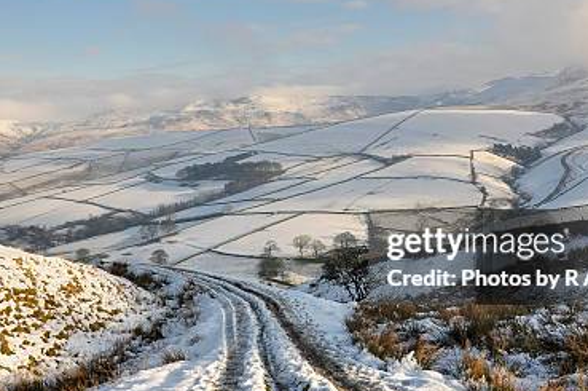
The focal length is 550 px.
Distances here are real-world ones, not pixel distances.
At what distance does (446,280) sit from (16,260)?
35.6 metres

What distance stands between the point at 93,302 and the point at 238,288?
19.4 metres

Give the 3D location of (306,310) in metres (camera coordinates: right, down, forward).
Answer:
(0.66, 6.09, 30.13)

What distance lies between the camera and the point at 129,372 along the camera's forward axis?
15.9 metres

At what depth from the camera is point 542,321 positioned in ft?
54.9

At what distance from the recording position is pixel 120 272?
49991 millimetres

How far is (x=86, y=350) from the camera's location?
22.2 meters

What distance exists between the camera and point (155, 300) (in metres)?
39.0

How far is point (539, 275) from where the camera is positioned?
1571 inches

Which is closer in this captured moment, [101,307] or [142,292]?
[101,307]

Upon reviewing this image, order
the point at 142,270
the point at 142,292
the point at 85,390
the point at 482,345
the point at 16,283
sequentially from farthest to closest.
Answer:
1. the point at 142,270
2. the point at 142,292
3. the point at 16,283
4. the point at 482,345
5. the point at 85,390

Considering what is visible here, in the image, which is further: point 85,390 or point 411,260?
point 411,260

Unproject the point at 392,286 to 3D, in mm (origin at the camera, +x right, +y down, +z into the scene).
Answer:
(10310, 9411, 58995)

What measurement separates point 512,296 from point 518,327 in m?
23.5

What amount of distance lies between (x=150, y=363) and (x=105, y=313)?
12478mm

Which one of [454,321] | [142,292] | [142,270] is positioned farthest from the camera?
[142,270]

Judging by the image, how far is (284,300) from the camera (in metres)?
35.6

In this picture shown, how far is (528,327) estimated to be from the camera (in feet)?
52.3

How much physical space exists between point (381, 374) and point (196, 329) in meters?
15.1

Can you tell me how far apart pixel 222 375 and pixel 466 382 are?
18.2 feet

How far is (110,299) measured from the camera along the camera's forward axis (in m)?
32.9

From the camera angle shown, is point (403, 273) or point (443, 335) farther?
point (403, 273)

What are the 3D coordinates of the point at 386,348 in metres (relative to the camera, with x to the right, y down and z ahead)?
(2.53, 4.17, 15.63)
